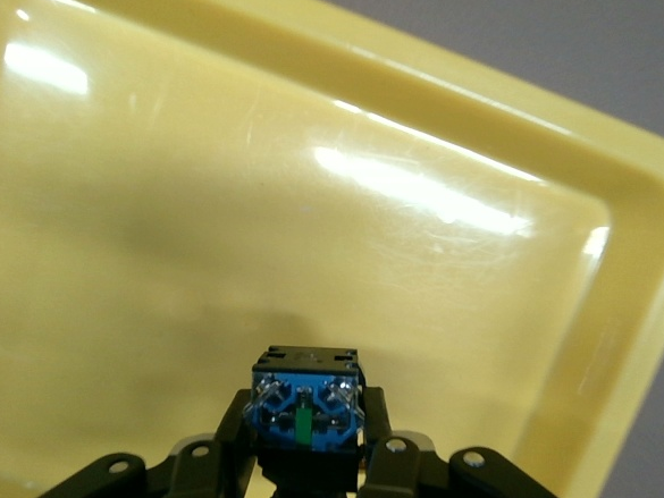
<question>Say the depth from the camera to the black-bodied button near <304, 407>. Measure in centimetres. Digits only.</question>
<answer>12.9</answer>
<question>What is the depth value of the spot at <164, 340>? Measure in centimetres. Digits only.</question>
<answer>19.9</answer>
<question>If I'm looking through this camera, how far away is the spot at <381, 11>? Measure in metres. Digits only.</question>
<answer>0.187</answer>
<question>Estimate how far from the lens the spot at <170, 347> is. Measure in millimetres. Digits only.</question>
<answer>199</answer>
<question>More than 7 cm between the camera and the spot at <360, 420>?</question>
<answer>Yep</answer>
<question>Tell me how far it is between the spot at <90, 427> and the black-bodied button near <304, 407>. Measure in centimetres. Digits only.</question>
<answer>13.2</answer>
